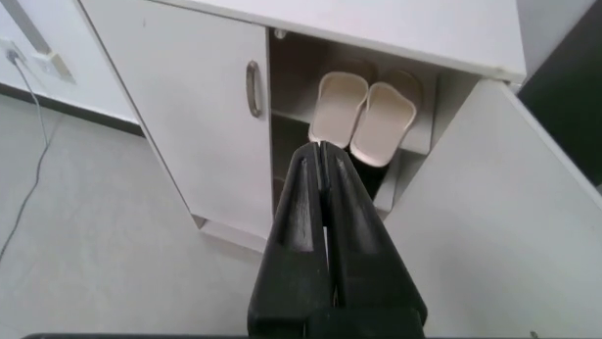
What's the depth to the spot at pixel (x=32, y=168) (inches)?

The z-distance from the camera to the spot at pixel (x=32, y=168) is 48.2 in.

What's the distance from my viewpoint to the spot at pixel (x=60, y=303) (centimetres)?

Along the camera's viewing axis, the spot at pixel (x=60, y=303) is 98.5 cm out.

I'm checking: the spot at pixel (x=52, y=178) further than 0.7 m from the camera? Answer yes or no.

yes

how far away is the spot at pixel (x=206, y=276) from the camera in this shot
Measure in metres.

Measured from the camera, the spot at pixel (x=206, y=276) is 1.024 m away.

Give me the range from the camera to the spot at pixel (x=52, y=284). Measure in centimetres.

The distance between the lens and the spot at pixel (x=52, y=284) is 100.7 cm.

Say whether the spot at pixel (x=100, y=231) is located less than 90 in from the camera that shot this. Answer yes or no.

yes

